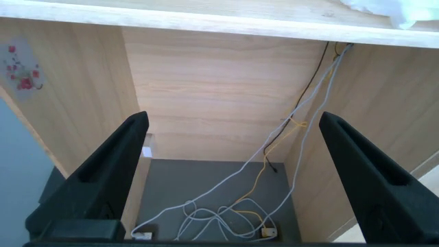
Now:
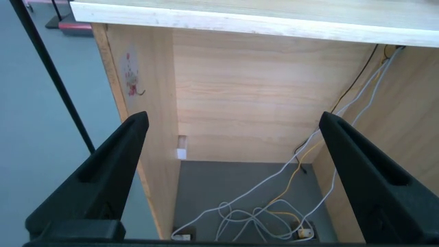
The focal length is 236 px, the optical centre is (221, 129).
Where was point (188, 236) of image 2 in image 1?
[149, 234]
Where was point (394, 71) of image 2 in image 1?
[345, 69]
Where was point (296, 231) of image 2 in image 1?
[259, 230]
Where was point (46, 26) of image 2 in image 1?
hidden
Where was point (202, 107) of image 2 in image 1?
[163, 104]
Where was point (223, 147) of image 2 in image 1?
[192, 145]
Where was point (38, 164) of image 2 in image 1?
[13, 160]
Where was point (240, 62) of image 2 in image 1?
[194, 59]
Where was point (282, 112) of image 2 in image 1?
[245, 110]
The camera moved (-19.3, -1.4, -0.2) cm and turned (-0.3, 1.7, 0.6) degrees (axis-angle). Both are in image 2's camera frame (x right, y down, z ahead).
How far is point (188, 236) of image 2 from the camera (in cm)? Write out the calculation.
Match in image 1: (149, 234)
Lens distortion: small
With the camera's turn undone = (149, 234) rotated by (0.3, -1.7, -0.6) degrees = (143, 234)
Shift in x = 143 - 188 = -45 px
Pixels from centre = 143 - 221 = -78 px
Depth = (focal length * move right - pixels from centre * move ahead) / shift = (236 * (-19.3) - (-78) * (-0.2)) / (-45) = (-4554.8 - 15.6) / (-45) = -4570.4 / (-45) = 101.6 cm
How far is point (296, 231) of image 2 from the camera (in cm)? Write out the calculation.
Match in image 1: (259, 230)
Lens distortion: small
With the camera's turn undone = (259, 230) rotated by (0.3, -1.7, -0.6) degrees = (253, 228)
Shift in x = 253 - 296 = -43 px
Pixels from centre = 253 - 221 = 32 px
Depth = (focal length * move right - pixels from centre * move ahead) / shift = (236 * (-19.3) - 32 * (-0.2)) / (-43) = (-4554.8 - (-6.4)) / (-43) = -4548.4 / (-43) = 105.8 cm
